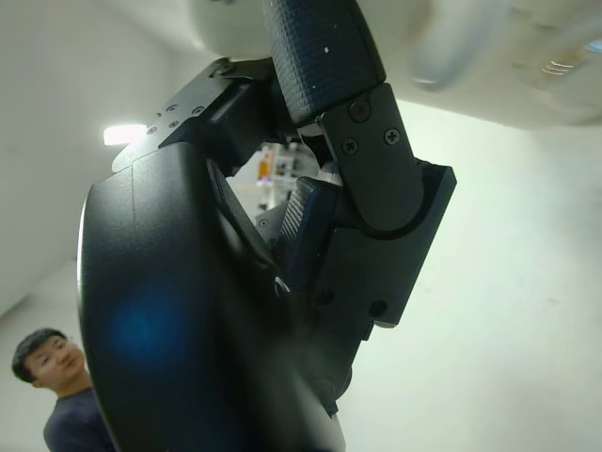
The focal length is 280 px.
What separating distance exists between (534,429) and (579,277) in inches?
3.04

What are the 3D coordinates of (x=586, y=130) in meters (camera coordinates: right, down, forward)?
(0.136, -0.041, 0.126)

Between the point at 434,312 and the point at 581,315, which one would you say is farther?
the point at 434,312

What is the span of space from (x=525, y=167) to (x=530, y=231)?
0.119 feet

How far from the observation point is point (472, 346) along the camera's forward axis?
17.4 centimetres

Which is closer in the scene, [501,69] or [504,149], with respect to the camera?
[501,69]

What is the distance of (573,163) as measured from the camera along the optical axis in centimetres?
13.1

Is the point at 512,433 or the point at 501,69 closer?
the point at 501,69

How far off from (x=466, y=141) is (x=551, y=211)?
3.28 inches

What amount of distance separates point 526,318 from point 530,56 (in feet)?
0.417

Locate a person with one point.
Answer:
(56,376)

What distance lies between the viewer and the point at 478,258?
17.9cm

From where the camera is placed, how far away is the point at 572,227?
0.128 meters

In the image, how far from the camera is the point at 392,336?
26.2 cm

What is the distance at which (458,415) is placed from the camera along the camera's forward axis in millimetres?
177

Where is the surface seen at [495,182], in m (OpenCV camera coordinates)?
(0.126, -0.023, 0.174)

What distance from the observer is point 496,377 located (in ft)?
0.510

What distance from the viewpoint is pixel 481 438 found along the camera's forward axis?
6.22 inches
